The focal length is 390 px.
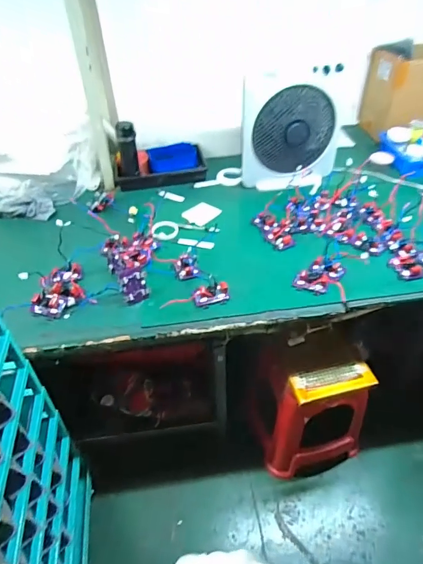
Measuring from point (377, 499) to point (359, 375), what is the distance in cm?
56.9

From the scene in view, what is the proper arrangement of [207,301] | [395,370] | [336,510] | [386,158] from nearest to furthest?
1. [207,301]
2. [336,510]
3. [386,158]
4. [395,370]

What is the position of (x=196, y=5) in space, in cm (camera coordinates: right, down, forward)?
(-6.5, -118.5, 172.6)

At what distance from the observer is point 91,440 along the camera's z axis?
139.4 centimetres

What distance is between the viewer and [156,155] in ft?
5.68

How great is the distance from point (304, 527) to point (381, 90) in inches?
74.12

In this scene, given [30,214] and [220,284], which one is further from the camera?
[30,214]

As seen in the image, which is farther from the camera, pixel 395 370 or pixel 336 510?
pixel 395 370

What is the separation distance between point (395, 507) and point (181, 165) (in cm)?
157.4

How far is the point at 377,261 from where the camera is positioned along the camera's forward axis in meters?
1.22

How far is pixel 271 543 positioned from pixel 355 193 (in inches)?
48.53

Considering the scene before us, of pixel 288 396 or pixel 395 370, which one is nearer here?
pixel 288 396

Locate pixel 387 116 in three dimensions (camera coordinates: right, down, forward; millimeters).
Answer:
(847, -794, 1916)

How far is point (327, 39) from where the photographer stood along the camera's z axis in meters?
2.06

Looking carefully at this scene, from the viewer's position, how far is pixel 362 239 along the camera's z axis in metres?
1.29

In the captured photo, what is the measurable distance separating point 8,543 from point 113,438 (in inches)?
24.02

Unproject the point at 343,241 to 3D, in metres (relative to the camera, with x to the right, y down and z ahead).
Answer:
(0.420, -0.128, 1.255)

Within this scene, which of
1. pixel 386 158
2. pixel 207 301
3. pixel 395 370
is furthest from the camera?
pixel 395 370

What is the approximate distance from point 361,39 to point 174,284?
177.6 cm

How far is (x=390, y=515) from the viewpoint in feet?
4.49

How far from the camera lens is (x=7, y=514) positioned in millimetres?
813

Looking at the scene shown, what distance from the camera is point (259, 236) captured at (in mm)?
1353

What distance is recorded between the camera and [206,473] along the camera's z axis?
1456 millimetres
